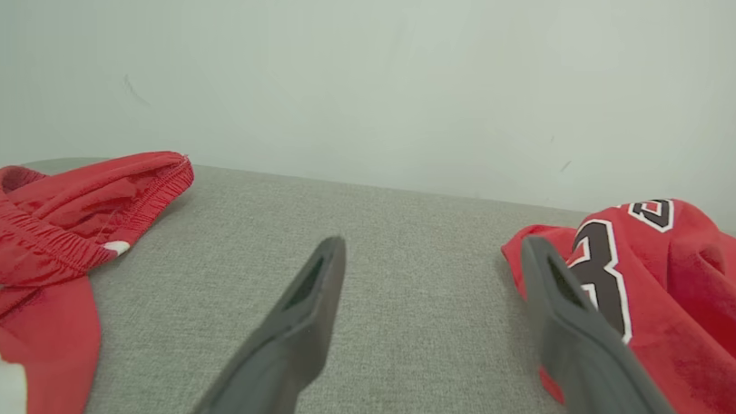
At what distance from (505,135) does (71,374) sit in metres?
0.519

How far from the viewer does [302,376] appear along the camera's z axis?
8.5 cm

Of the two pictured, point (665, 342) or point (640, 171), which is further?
point (640, 171)

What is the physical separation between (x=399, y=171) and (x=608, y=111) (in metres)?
0.295

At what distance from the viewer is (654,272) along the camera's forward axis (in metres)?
0.197

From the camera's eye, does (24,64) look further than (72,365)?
Yes

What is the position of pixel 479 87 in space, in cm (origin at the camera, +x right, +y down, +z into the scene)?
(14.1, -15.3, 55.5)

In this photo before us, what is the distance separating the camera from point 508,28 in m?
0.523

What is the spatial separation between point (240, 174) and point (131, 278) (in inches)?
6.99

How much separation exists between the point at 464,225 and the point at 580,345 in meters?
0.304

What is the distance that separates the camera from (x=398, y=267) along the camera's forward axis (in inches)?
11.82

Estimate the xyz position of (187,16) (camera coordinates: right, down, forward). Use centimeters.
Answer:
(-20.5, -21.7, 52.8)

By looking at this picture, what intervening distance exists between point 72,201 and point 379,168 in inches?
14.58

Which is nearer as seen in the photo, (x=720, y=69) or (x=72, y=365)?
(x=72, y=365)

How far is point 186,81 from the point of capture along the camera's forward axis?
1.832ft

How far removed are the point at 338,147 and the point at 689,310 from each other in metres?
0.461

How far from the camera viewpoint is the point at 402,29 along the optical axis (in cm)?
52.8

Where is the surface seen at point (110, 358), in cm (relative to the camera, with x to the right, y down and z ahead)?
(-11.9, 7.0, 21.9)

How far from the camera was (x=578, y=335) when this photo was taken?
0.071 m

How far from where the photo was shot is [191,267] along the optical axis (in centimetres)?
28.5

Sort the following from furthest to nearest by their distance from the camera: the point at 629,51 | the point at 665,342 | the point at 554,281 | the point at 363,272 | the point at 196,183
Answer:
the point at 629,51 > the point at 196,183 > the point at 363,272 > the point at 665,342 > the point at 554,281

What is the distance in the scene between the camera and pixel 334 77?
0.554 meters

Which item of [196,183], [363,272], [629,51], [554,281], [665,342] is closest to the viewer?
[554,281]
